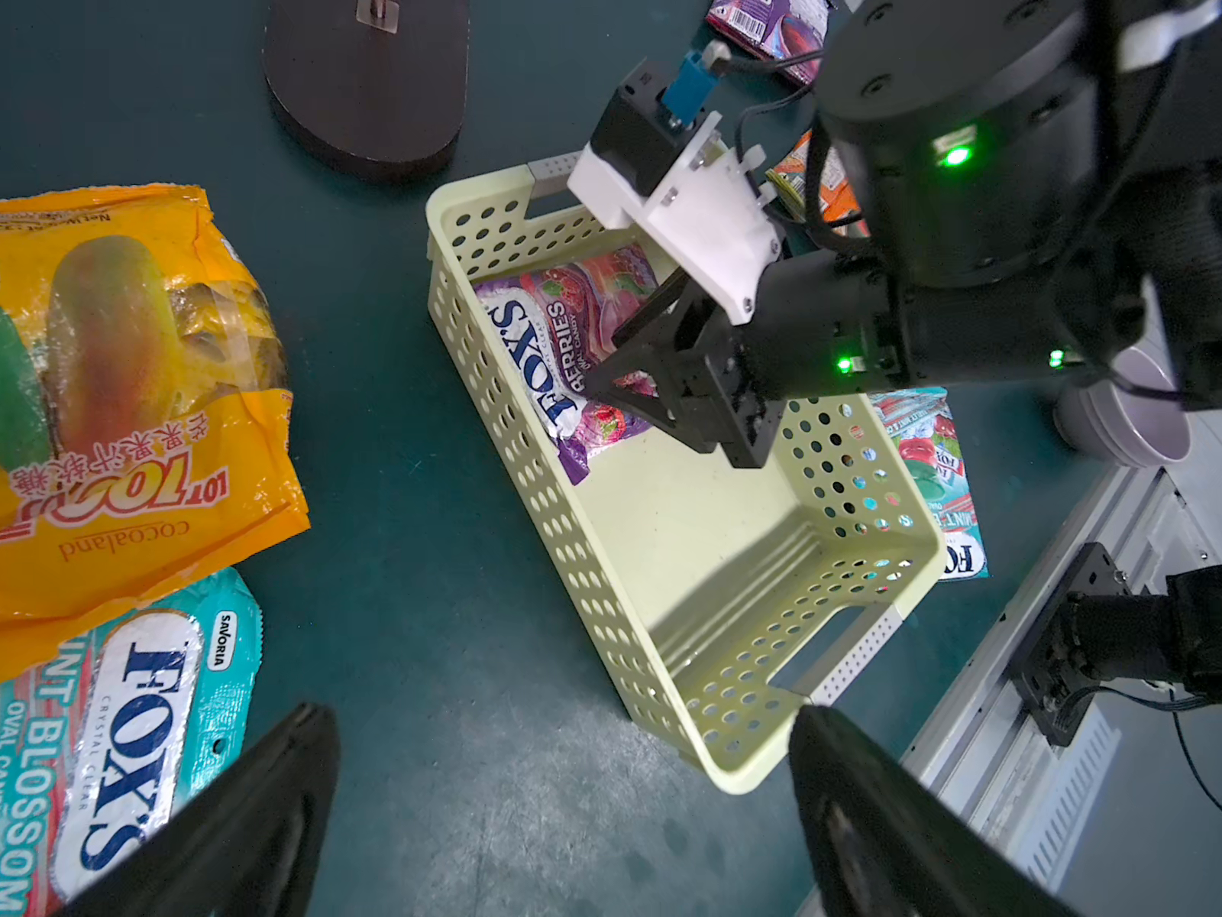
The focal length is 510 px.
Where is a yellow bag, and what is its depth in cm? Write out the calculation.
Position in the image: (66, 466)
Endpoints: (60, 193), (78, 634)
Span in the image = √((78 - 60)² + (634 - 193)²) = 441 px
Real span ≈ 16.9 cm
Depth = focal length × real span / span in the image = 510 × 16.9 / 441 = 19.5 cm
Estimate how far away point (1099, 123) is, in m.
0.129
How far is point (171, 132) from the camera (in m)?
0.282
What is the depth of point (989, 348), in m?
0.175
